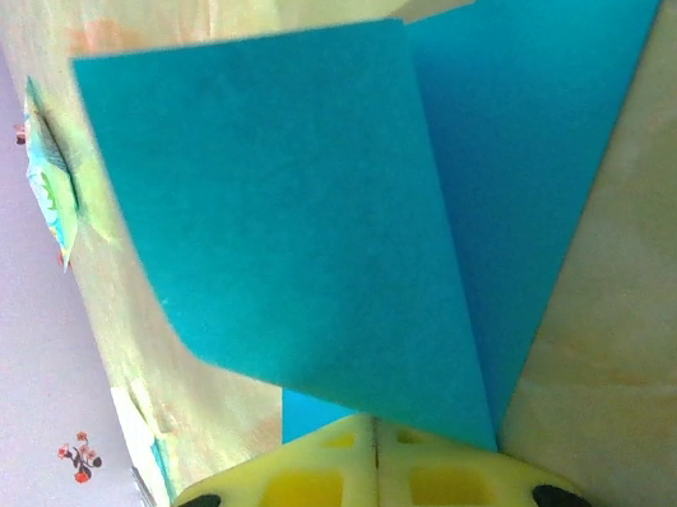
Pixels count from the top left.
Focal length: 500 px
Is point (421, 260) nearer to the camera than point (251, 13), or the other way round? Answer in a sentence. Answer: Point (421, 260) is nearer the lens.
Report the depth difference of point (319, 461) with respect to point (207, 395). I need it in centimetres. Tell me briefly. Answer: Roughly -14.7 cm.
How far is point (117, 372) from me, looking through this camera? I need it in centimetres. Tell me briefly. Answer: Roughly 51.1 cm.
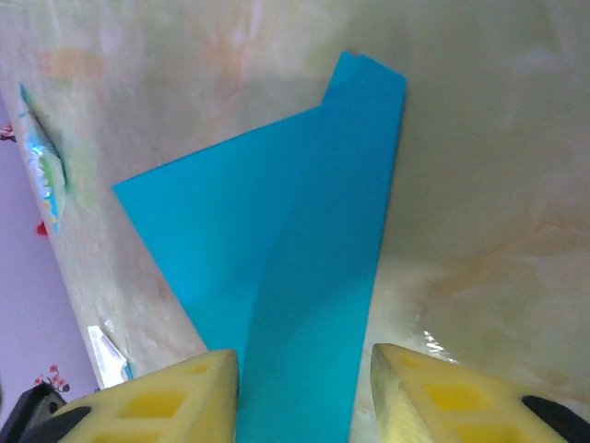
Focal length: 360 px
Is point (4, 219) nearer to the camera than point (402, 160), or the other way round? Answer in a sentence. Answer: Point (402, 160) is nearer the lens.
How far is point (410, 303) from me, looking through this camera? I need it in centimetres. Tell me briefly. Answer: Roughly 9.8 cm.
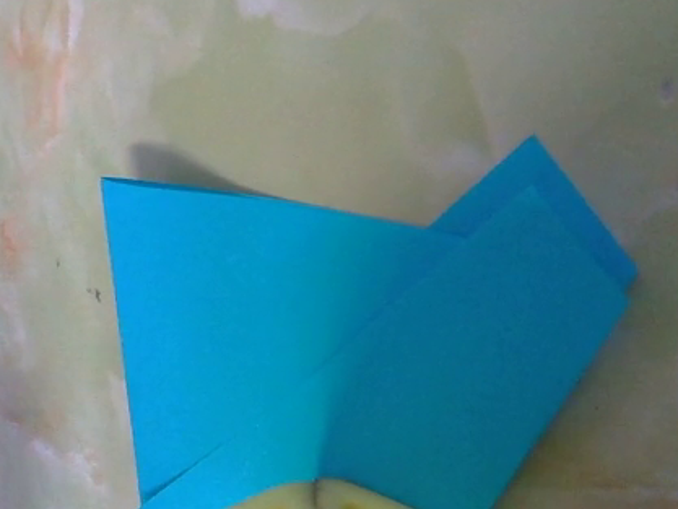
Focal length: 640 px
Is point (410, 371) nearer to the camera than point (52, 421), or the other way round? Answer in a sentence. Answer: Point (410, 371) is nearer the lens.
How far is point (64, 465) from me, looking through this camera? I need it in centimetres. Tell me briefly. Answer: Roughly 16.3 cm.
